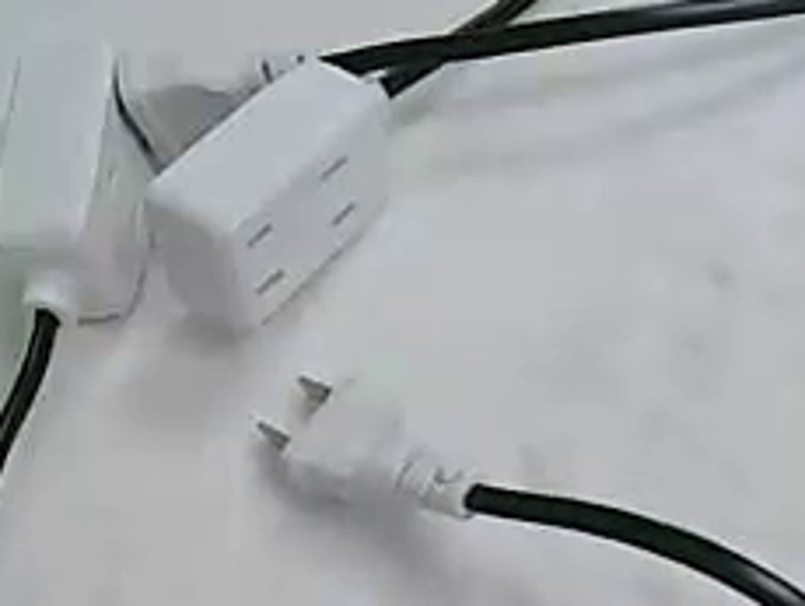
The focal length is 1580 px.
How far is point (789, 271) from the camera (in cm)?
28.6
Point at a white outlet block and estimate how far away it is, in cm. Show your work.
Pixel: (271, 187)
Edge pixels: (172, 284), (384, 95)
Size in pixels = √((384 − 172)² + (284 − 95)²) = 284 px
Physical size ≈ 5.4 cm
Distance = focal length × physical size / size in pixels = 1580 × 5.4 / 284 = 30.0 cm
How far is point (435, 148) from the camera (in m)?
0.315
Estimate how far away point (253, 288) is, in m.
0.298
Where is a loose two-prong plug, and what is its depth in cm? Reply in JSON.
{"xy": [341, 429], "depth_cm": 28.5}
